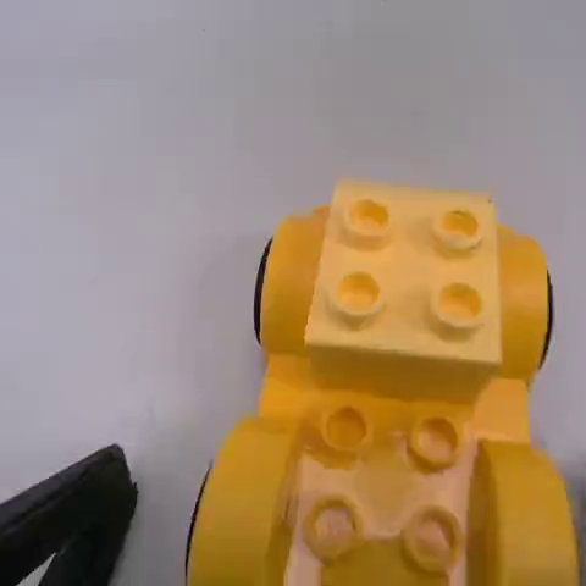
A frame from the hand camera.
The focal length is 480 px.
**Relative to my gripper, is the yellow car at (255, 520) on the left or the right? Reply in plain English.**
Horizontally, the yellow car at (255, 520) is offset from the gripper to the left.

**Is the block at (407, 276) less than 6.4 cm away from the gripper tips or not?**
yes

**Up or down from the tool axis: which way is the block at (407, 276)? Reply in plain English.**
In gripper coordinates, pointing straight at the block at (407, 276) requires the gripper to move up.

